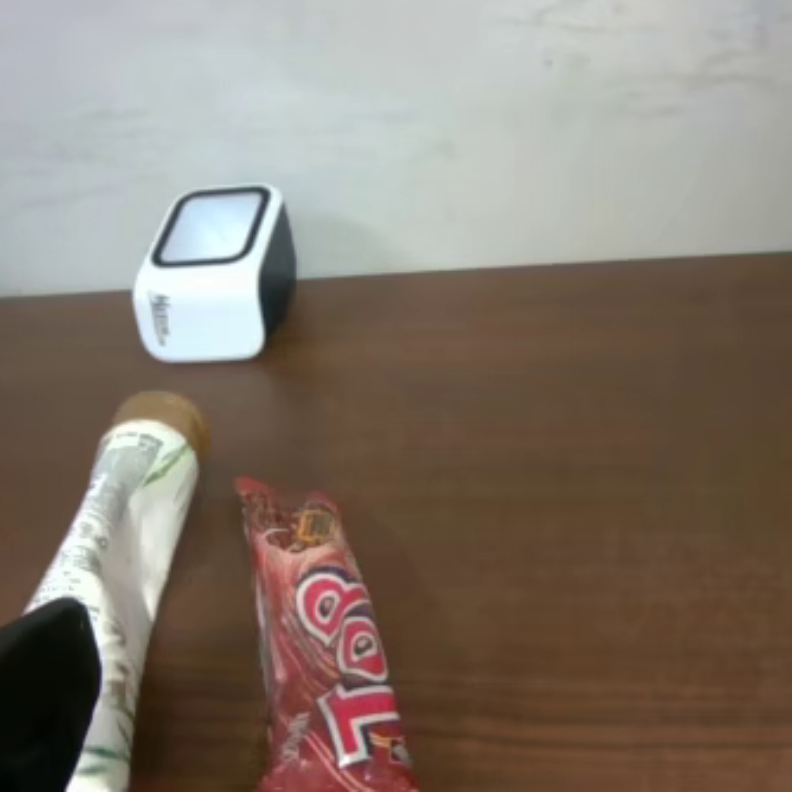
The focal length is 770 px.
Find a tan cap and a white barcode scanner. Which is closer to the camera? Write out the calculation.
Tan cap: pixel (162, 409), depth: about 37.8 cm
White barcode scanner: pixel (216, 280), depth: about 51.2 cm
Comparison: 37.8 < 51.2
Closer to the camera: tan cap
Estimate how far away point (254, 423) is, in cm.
46.1
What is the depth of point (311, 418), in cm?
45.9
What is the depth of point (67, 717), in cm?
8.8
